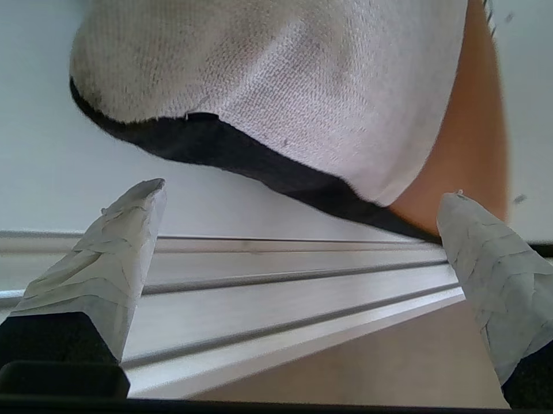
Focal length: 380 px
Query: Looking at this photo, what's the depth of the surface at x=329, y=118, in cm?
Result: 19.3 cm
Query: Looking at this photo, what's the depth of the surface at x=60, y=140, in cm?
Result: 21.1 cm
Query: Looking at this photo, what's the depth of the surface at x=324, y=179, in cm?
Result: 23.2 cm
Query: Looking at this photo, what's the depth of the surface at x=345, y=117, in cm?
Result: 19.9 cm
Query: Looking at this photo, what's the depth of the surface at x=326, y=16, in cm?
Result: 17.0 cm
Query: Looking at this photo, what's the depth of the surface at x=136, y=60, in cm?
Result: 13.5 cm
